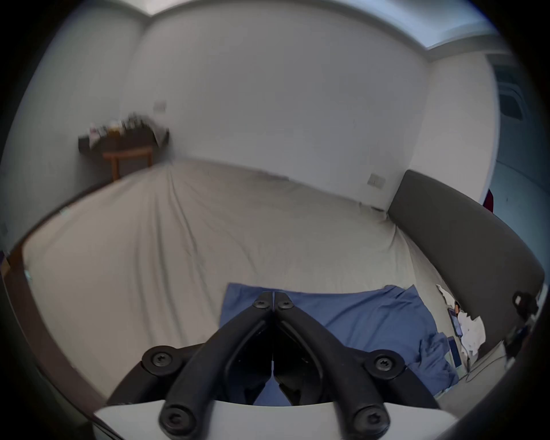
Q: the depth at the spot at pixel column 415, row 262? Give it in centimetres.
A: about 62 cm
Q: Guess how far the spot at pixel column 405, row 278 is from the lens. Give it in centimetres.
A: about 51 cm
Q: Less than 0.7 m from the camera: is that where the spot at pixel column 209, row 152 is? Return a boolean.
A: false
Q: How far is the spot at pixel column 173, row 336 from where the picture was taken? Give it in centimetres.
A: about 21 cm
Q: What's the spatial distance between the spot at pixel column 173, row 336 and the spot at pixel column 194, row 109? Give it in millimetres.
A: about 1580 mm
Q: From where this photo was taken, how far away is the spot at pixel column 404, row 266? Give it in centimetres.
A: about 58 cm
